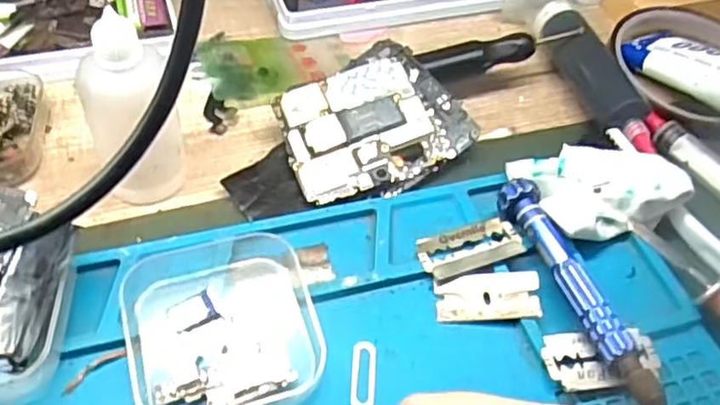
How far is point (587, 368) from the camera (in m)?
0.238
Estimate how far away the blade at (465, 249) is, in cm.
26.9
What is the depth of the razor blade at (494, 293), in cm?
25.7
